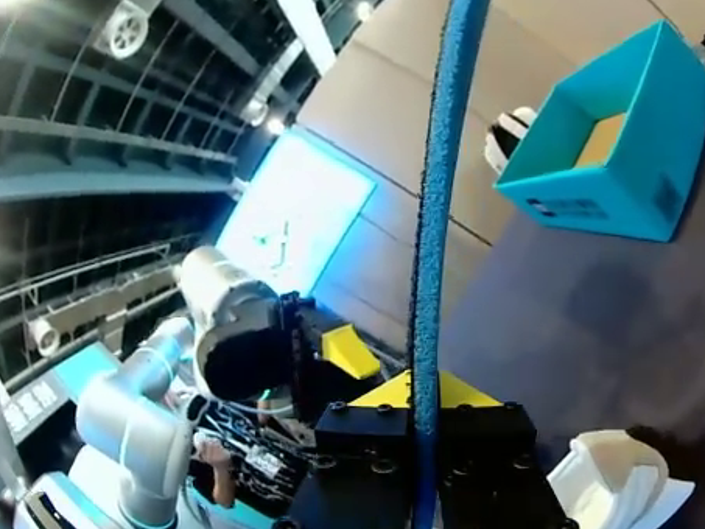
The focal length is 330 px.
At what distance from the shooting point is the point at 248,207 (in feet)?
6.024

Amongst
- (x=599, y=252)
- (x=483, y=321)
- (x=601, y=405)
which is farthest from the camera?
(x=483, y=321)

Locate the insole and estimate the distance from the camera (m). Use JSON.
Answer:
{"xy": [444, 181], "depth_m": 0.070}

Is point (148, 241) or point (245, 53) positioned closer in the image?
point (245, 53)

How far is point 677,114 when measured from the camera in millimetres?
214

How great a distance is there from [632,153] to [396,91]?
1.835 m

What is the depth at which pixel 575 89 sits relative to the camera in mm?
499

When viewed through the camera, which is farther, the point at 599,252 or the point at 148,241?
the point at 148,241

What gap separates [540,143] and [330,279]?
1642 mm

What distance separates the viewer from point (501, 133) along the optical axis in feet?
4.898

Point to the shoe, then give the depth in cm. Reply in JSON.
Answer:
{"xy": [615, 493], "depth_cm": 11.3}

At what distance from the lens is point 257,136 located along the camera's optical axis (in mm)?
6281

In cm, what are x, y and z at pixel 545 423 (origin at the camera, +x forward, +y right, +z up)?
(31.9, 22.6, -20.4)

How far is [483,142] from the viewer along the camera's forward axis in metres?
1.803

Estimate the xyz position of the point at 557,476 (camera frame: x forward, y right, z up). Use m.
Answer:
(0.179, 0.148, -0.173)

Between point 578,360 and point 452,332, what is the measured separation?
1.529 feet

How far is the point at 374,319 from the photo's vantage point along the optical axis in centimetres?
214.8

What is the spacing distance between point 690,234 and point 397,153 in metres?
1.810

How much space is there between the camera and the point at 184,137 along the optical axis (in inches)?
209.42
